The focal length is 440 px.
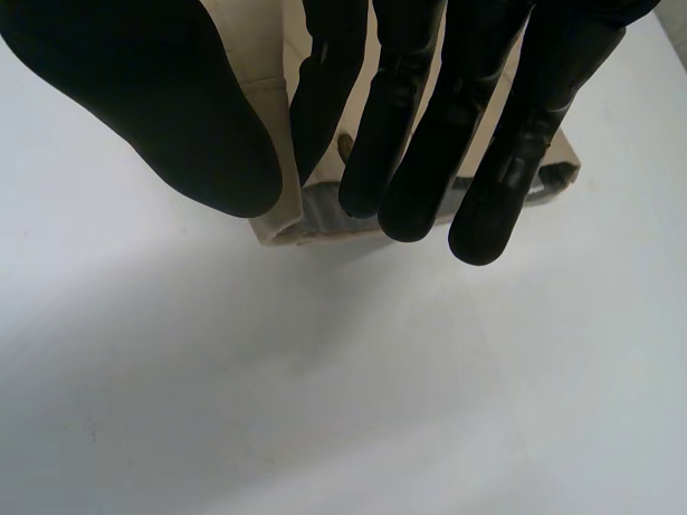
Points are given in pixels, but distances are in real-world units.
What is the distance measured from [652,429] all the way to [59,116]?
466mm

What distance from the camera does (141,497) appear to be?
7.63 inches

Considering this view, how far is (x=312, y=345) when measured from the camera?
0.248 metres

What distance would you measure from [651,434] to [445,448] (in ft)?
0.665

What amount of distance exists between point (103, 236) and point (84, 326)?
45 mm

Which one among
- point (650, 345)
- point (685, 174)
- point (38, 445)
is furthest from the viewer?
point (685, 174)

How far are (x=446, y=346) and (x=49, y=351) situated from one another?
0.724ft

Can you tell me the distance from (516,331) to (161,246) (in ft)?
0.811

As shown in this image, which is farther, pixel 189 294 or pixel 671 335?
pixel 671 335

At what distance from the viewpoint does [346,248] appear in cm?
28.0

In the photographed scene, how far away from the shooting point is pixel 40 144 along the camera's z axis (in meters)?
0.219

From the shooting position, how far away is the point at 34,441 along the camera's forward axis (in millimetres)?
184

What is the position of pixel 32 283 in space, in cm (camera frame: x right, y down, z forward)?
(-14.2, 1.2, 20.0)

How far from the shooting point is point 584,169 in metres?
0.422

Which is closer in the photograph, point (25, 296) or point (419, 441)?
point (25, 296)

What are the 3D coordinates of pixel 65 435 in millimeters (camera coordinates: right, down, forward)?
(-120, 77, 189)

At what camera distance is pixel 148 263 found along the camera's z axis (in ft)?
0.733

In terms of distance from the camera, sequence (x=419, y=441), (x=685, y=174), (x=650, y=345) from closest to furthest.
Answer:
(x=419, y=441), (x=650, y=345), (x=685, y=174)

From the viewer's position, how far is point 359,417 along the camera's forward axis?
0.248 metres

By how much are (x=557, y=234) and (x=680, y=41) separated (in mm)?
481

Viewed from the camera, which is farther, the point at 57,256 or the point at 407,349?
the point at 407,349

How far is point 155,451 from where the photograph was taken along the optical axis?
0.660ft

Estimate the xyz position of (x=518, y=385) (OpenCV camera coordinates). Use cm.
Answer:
(12.2, 8.9, 30.7)
